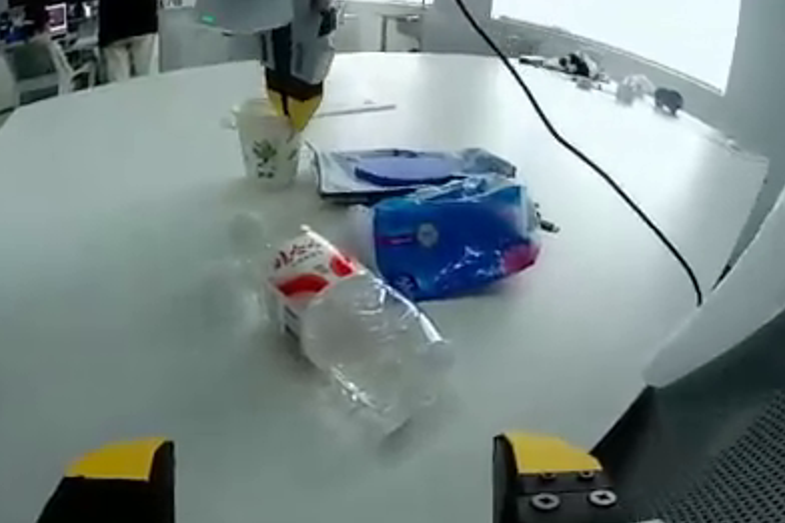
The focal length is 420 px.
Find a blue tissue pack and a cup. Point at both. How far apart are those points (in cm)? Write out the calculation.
Blue tissue pack: pixel (451, 239), depth ≈ 31.2 cm
Cup: pixel (269, 139), depth ≈ 39.1 cm
Difference across the image ≈ 18.0 cm
Depth difference = 39.1 - 31.2 = 7.9 cm
Straight-line distance = √(difference across the image² + depth difference²) = √(18.0² + 7.9²) = 19.7 cm
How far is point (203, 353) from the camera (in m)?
0.247
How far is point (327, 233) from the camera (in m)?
0.363
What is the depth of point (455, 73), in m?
1.050
